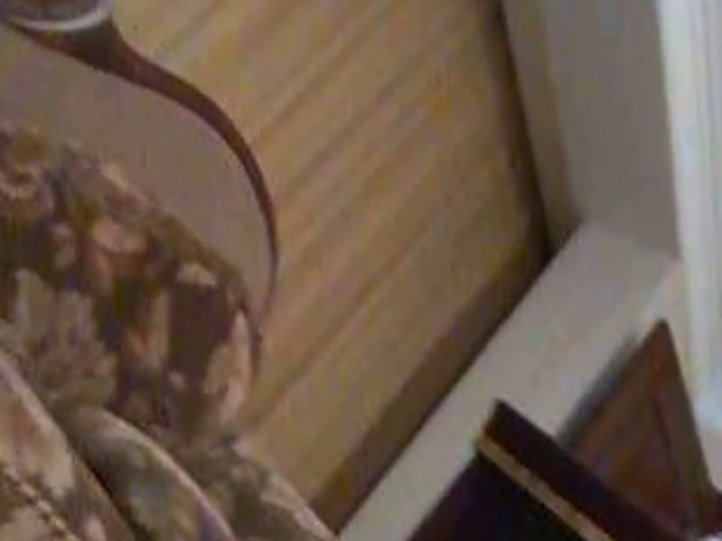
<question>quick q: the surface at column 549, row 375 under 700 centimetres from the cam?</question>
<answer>yes</answer>
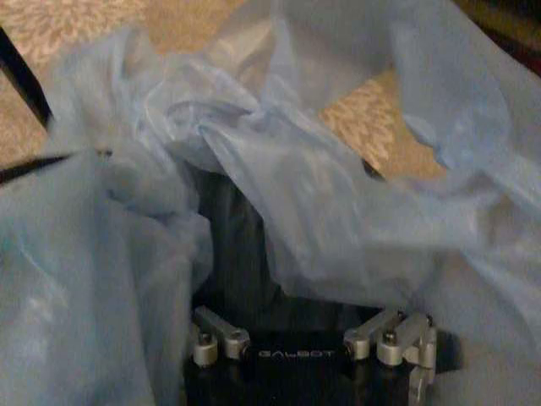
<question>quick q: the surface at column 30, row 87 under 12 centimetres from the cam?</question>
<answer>no</answer>
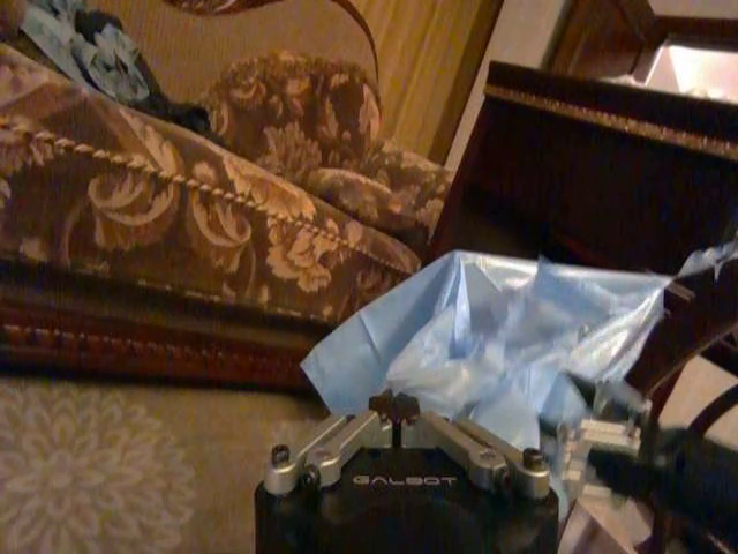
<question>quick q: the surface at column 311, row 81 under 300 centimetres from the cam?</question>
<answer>yes</answer>
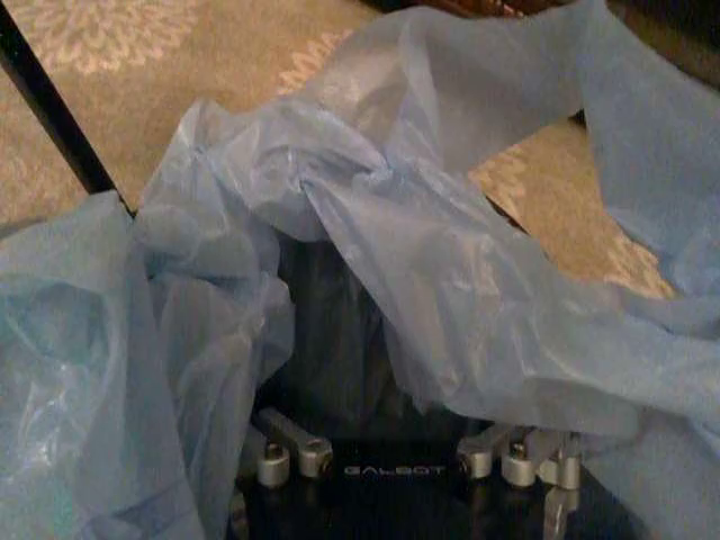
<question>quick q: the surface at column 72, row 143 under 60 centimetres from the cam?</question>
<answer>yes</answer>
